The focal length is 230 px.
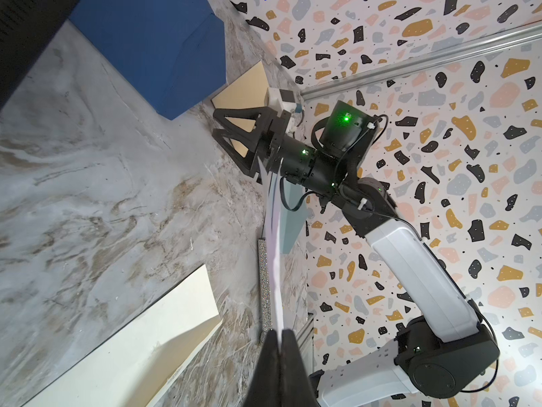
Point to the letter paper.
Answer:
(274,247)

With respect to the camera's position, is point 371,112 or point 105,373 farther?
point 371,112

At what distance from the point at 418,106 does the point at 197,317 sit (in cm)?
76.2

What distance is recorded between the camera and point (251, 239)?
0.473 m

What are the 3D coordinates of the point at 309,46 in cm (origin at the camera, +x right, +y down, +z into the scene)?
(9.9, -36.9, 58.5)

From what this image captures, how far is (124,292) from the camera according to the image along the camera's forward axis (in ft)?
0.843

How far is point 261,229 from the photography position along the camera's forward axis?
50.7cm

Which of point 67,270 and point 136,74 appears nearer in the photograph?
point 67,270

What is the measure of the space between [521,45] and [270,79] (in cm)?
63.5

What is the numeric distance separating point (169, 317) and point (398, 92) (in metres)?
0.788

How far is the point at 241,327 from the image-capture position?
17.21 inches

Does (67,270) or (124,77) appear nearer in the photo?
(67,270)

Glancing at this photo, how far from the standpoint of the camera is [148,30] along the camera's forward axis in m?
0.292

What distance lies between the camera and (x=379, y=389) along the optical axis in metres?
0.371

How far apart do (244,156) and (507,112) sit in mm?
701

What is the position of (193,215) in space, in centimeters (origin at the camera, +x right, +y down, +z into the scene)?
(-11.4, 1.8, 34.5)

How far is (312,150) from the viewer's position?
32.9cm

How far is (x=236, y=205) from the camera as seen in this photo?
1.417 ft
